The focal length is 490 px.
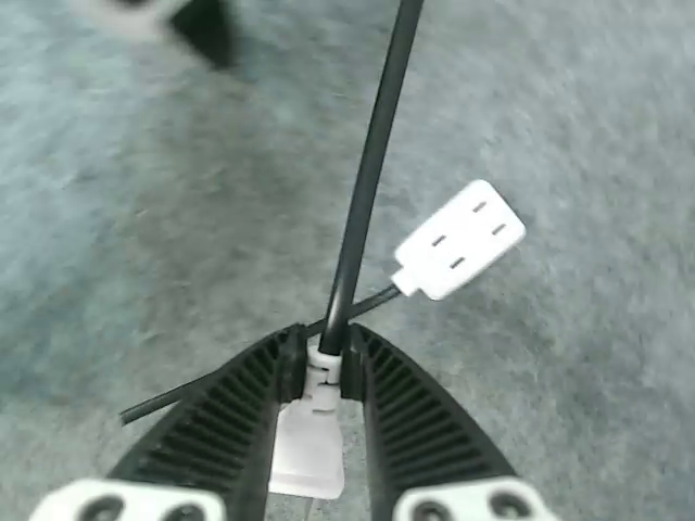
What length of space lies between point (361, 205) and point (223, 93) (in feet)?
0.397

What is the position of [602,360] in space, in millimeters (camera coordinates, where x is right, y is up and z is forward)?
(113, -46, 226)

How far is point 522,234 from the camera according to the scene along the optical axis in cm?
22.4

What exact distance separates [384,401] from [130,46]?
0.199 m

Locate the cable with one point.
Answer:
(375, 152)

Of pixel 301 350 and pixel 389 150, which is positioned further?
pixel 389 150

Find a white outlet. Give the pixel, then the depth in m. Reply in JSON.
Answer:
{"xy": [458, 240], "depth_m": 0.202}

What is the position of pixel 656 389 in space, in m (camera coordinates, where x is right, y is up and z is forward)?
(0.138, -0.059, 0.227)

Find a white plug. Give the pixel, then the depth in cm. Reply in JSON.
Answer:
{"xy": [310, 435], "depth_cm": 13.3}

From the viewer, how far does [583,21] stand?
22.5 cm

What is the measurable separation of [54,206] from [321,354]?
0.159m

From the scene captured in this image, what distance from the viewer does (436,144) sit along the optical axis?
0.730 feet

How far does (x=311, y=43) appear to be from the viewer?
0.220 m

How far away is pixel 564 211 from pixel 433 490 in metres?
0.180

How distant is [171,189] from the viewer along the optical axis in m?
0.218

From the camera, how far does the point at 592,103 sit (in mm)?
225

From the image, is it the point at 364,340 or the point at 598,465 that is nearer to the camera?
the point at 364,340

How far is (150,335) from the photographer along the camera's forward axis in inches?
8.60

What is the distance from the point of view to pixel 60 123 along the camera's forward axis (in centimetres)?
21.6
